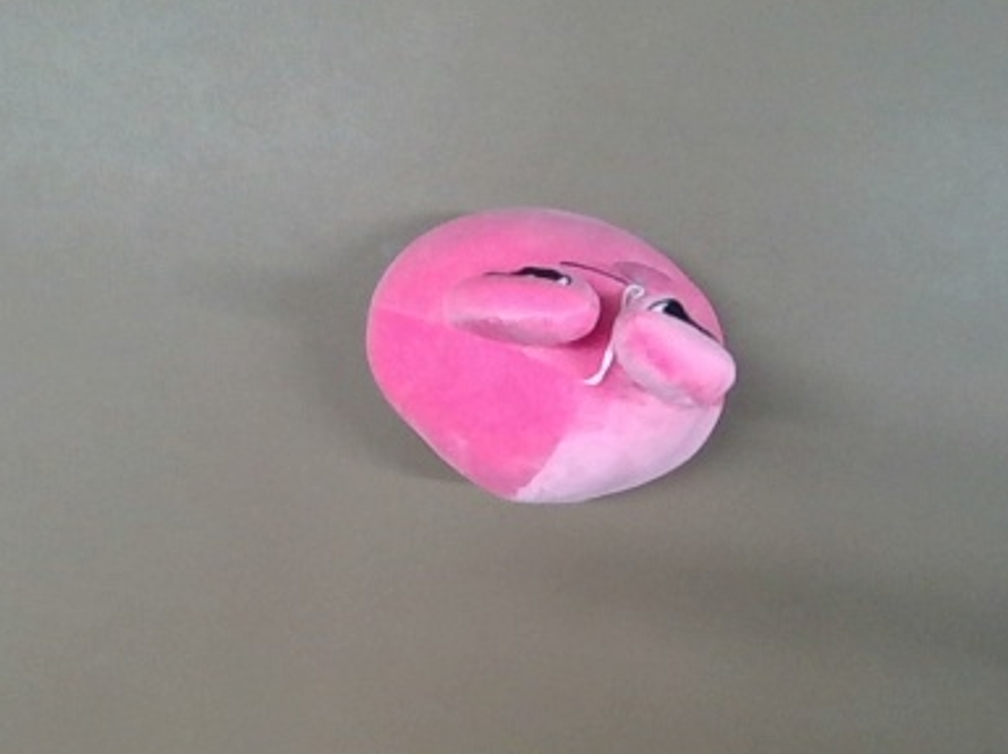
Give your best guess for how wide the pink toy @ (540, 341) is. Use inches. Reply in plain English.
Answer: It measures about 6.7 in.
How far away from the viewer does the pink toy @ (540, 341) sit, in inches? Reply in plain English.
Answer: Its depth is about 16.5 in.
